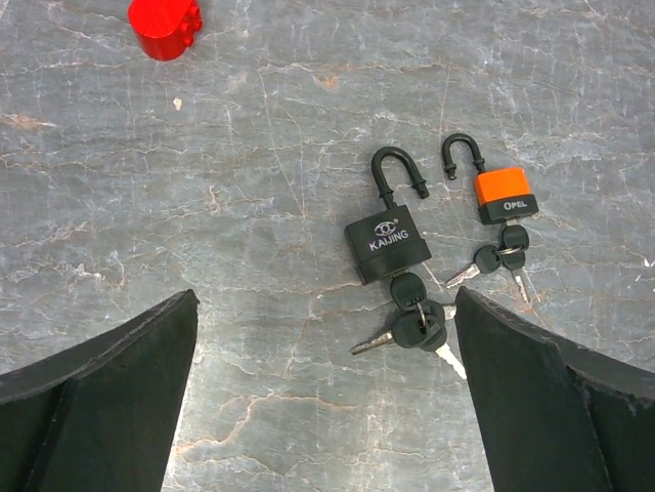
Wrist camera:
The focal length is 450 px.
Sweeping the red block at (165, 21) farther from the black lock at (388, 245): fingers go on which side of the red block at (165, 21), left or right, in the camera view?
right
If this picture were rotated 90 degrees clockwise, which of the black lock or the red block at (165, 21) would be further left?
the black lock
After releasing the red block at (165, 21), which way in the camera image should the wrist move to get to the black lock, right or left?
right
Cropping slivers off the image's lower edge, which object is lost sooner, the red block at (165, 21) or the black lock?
the black lock
